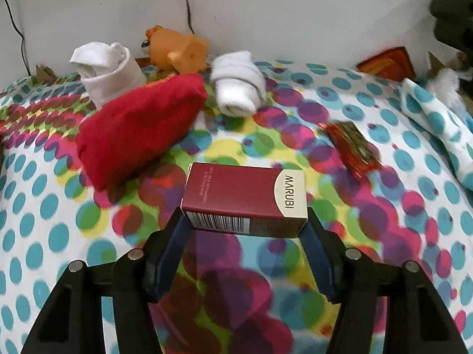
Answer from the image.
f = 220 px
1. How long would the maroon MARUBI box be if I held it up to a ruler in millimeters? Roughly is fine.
60 mm
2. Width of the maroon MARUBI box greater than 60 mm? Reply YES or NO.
NO
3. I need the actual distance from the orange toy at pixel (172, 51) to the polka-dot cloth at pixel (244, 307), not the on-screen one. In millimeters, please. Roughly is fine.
215 mm
